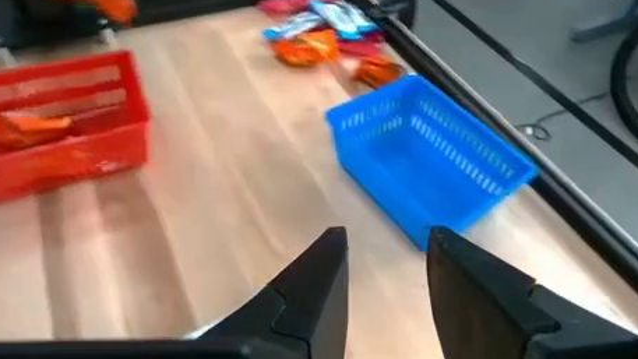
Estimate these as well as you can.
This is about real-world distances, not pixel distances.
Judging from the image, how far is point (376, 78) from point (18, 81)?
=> approximately 34.4cm
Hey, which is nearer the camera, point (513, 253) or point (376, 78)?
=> point (513, 253)
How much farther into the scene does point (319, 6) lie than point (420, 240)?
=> approximately 23.1cm
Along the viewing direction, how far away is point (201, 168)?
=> approximately 42.5cm
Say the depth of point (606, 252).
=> approximately 37.1cm
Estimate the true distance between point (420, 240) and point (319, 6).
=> approximately 37.2cm
